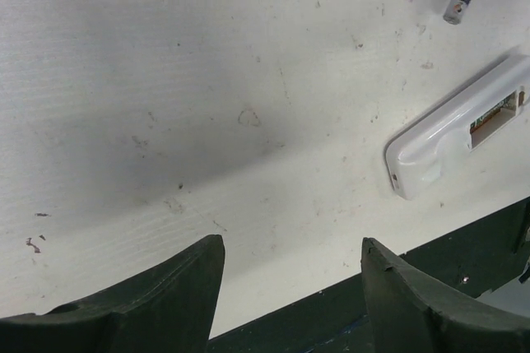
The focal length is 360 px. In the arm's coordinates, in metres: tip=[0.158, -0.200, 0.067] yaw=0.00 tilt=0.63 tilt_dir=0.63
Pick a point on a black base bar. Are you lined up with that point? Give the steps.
Black base bar: at (336, 321)
Spot straight below the gripper: (238, 182)
Gap right in the picture ≈ 0.074 m
Gap up in the picture ≈ -0.153 m
Picture right, in the arm's axes = (cos(yaw), sin(yaw)) = (cos(0.00), sin(0.00)) = (1.000, 0.000)
Picture up, in the arm's axes = (-sin(yaw), cos(yaw)) = (0.000, 1.000)
Move = gap right × picture right + gap up × picture up = 0.074 × (1.000, 0.000) + (-0.153) × (0.000, 1.000) = (0.074, -0.153) m
Goal = tip + move = (0.158, -0.200) + (0.074, -0.153) = (0.232, -0.353) m
Distance to move = √(0.074² + (-0.153)²) = 0.170 m
Lined up (within 0.02 m)? 0.170 ≥ 0.02, so no
